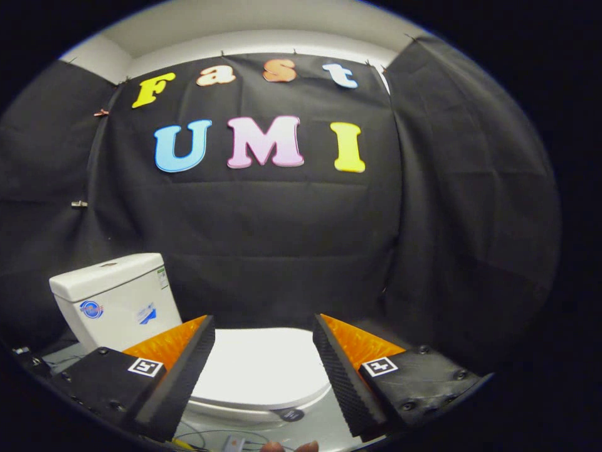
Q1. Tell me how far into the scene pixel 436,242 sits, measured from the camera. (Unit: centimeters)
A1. Depth: 77.7 centimeters.

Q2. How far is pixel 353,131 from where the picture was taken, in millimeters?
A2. It's 945 millimeters away.

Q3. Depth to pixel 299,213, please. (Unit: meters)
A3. Depth: 0.908 meters.

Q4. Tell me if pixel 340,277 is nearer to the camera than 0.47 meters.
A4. no

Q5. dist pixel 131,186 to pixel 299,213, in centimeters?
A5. It comes to 88.9 centimeters.

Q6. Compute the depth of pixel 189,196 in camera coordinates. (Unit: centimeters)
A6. 83.7 centimeters, roughly.

